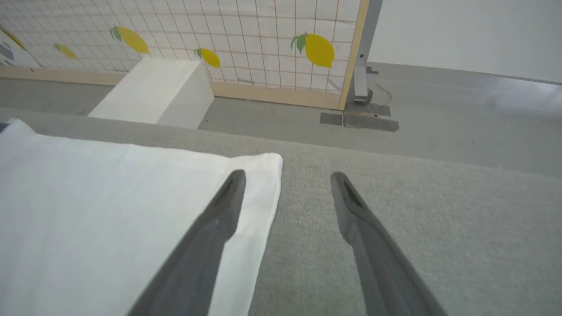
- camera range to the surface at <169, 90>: 62.1 cm.
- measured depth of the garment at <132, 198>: 17.7 cm.
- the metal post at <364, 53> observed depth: 71.8 cm.
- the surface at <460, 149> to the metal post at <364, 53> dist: 42.3 cm.
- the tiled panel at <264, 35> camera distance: 58.5 cm.
